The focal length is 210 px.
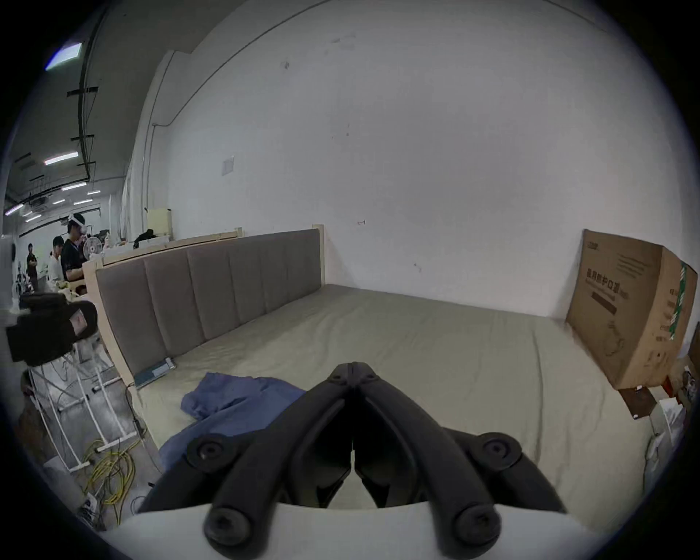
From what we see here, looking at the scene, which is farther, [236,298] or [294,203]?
[294,203]

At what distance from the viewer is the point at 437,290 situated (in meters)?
1.046

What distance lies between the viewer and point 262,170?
1380 millimetres

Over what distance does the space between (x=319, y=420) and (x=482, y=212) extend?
108.6 cm

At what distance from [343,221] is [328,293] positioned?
1.426ft

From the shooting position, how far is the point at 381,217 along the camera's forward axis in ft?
3.582

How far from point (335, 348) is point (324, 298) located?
1.524ft

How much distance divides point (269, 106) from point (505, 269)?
78.74 inches

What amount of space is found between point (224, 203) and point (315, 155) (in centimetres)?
113.8

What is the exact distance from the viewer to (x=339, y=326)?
801 mm

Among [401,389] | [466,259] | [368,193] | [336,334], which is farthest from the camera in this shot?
[368,193]

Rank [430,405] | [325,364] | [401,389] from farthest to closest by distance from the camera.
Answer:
[325,364], [401,389], [430,405]

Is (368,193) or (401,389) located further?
(368,193)

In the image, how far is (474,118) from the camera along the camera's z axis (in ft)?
2.306

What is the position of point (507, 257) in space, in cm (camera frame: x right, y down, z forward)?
(78.2, -11.1, 83.3)

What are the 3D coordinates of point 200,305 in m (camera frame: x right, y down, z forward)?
(-0.533, 0.091, 0.615)

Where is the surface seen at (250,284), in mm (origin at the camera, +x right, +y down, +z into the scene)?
(-419, 19, 813)

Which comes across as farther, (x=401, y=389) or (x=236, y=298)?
(x=236, y=298)

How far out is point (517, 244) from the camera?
79.2 cm

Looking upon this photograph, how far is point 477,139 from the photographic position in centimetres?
74.0

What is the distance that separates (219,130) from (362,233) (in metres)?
1.994

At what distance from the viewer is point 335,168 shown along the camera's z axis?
1.130m

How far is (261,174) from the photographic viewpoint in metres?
1.395
